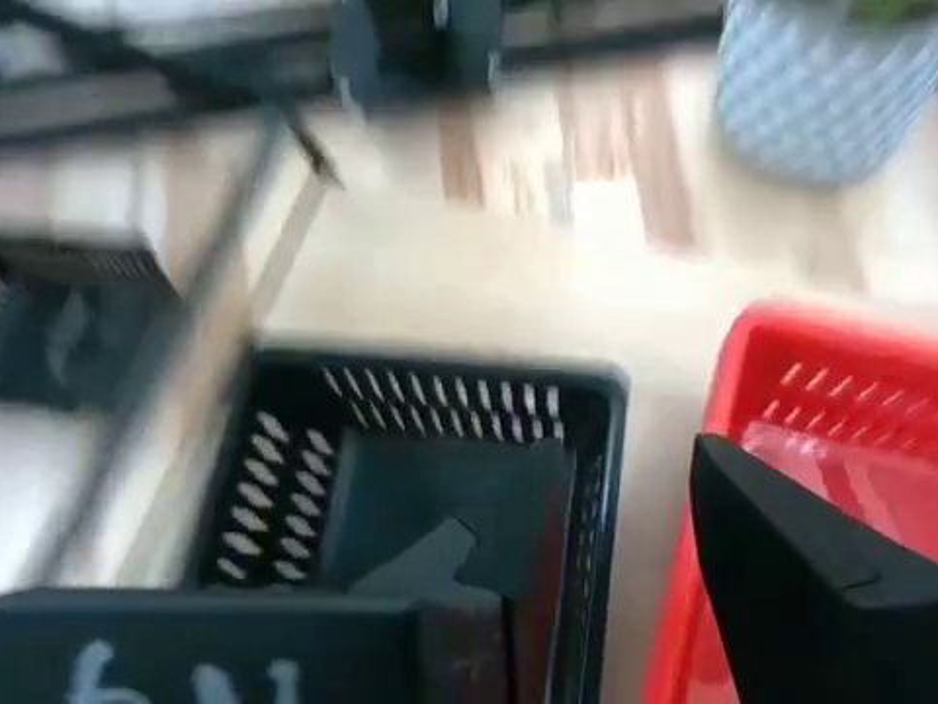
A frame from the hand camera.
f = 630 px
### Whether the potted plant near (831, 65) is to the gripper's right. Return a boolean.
true

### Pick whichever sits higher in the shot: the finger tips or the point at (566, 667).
the finger tips

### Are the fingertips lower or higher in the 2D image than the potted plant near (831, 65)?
lower

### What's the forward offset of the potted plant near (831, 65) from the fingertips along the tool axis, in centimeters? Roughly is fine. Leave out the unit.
27

